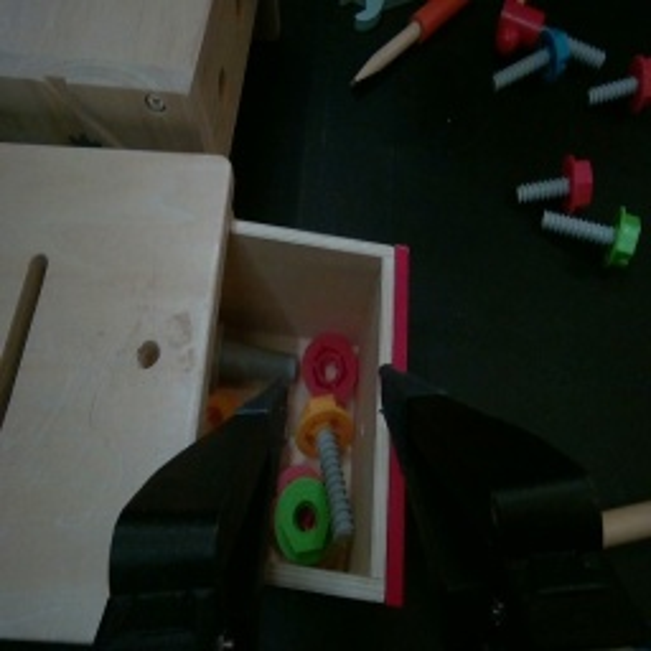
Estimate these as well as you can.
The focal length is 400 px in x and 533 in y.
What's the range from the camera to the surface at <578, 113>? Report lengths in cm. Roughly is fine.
About 34 cm.
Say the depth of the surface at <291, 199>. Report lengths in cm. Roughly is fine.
About 31 cm.
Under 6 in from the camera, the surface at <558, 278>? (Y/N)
N.
